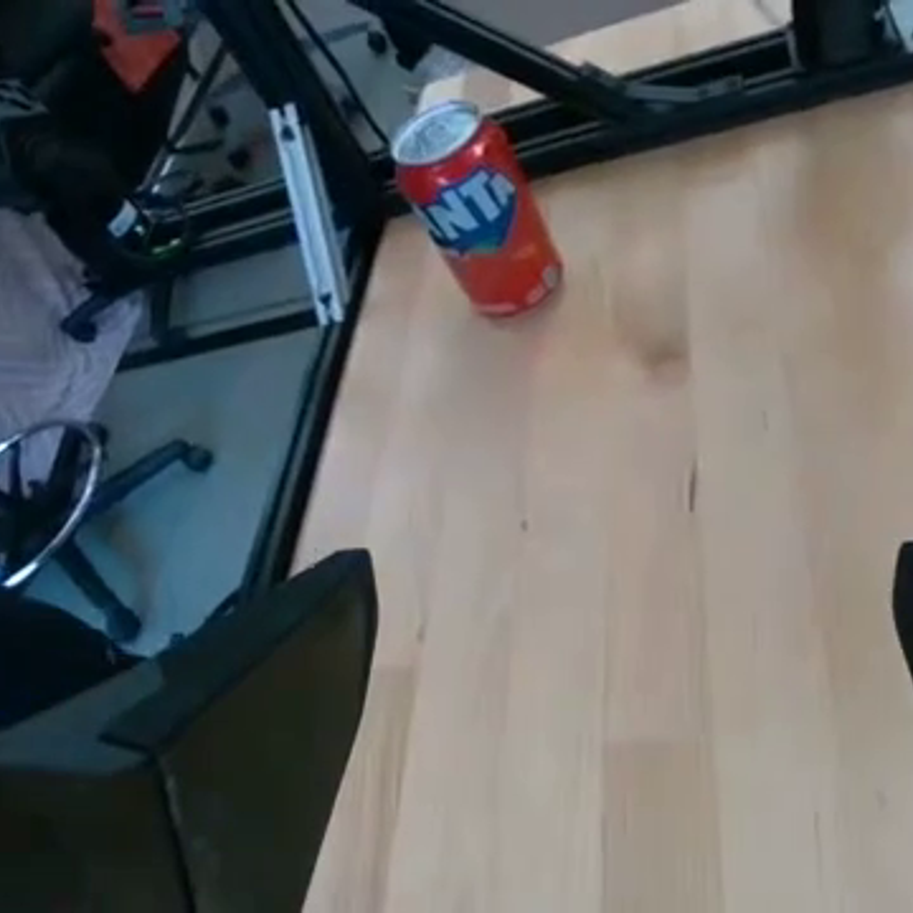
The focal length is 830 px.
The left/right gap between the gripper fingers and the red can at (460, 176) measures 6cm to the left.
